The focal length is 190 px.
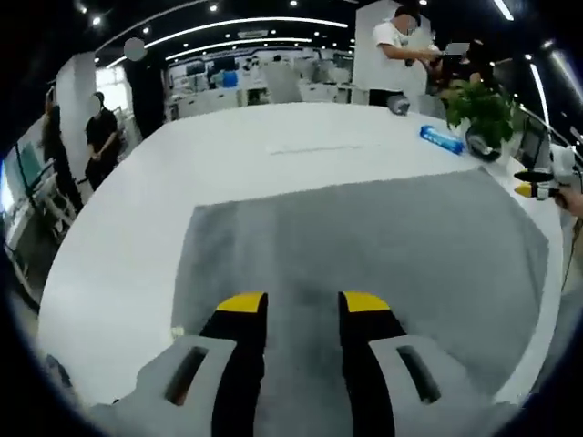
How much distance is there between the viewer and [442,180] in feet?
0.982

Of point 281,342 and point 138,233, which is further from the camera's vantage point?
point 138,233

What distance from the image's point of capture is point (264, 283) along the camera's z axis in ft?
0.497

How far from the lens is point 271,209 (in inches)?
8.78

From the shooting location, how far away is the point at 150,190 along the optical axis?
256 millimetres

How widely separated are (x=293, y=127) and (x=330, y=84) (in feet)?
8.031

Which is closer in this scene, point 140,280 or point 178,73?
point 140,280

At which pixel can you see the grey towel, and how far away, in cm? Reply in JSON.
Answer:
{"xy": [365, 236], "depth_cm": 19.3}

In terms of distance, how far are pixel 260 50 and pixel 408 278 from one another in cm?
593.1

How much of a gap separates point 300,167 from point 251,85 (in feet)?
9.488

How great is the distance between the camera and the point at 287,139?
401 millimetres

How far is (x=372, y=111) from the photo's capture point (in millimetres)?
785

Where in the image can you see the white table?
(118,246)

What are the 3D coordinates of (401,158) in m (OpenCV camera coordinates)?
(0.216, -0.112, 0.357)

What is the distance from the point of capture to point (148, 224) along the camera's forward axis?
19.7cm

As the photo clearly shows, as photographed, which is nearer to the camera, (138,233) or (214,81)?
(138,233)

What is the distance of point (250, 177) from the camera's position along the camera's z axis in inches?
10.99

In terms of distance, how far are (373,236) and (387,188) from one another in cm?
11.0

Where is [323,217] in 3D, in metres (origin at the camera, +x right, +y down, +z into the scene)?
(0.028, 0.006, 0.215)
